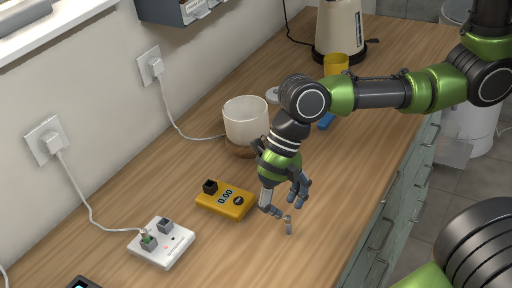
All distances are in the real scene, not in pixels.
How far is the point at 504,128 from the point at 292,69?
1.614 meters

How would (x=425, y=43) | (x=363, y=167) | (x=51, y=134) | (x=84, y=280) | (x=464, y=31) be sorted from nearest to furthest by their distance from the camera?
(x=464, y=31), (x=84, y=280), (x=51, y=134), (x=363, y=167), (x=425, y=43)

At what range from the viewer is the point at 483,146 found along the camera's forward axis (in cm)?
234.3

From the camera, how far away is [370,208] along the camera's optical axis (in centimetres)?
100.1

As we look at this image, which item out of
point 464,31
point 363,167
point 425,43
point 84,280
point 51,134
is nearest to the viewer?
point 464,31

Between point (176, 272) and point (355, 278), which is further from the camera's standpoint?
point (355, 278)

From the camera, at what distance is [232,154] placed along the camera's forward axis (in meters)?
1.189

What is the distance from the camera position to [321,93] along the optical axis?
2.490ft

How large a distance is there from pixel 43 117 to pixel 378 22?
3.924 feet

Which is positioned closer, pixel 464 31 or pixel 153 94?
pixel 464 31

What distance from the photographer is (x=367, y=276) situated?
1372mm

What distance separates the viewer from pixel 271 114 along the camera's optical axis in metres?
1.306

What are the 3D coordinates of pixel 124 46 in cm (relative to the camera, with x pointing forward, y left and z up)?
(109.6, 31.1, 23.1)

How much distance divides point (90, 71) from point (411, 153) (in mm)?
988

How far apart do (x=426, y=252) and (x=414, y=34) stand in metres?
0.933

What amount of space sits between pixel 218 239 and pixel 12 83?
1.665ft

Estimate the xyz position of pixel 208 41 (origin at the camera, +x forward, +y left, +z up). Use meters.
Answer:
(1.369, 0.140, 0.303)

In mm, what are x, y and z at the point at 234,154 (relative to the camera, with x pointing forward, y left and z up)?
(1172, 54, -27)

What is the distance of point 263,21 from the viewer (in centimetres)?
160.5

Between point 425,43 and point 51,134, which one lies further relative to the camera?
point 425,43

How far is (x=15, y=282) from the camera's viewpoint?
949 mm

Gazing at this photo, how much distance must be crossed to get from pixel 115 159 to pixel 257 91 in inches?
18.61

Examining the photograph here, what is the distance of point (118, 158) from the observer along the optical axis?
3.864 feet
